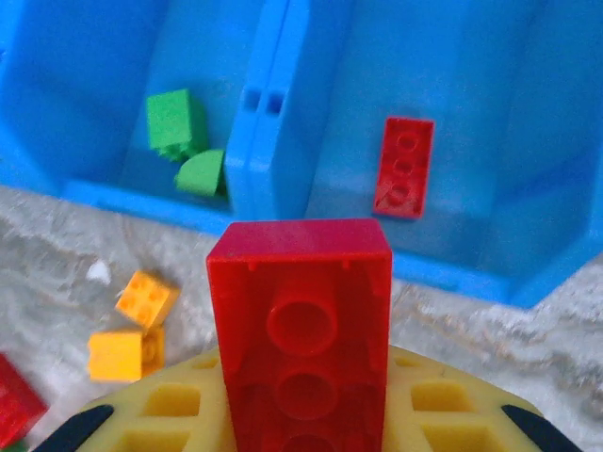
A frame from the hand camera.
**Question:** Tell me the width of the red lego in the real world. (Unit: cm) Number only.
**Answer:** 3.2

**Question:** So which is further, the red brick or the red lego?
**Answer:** red lego

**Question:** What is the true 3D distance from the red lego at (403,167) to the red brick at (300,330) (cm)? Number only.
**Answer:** 20.7

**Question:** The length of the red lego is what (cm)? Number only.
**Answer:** 6.7

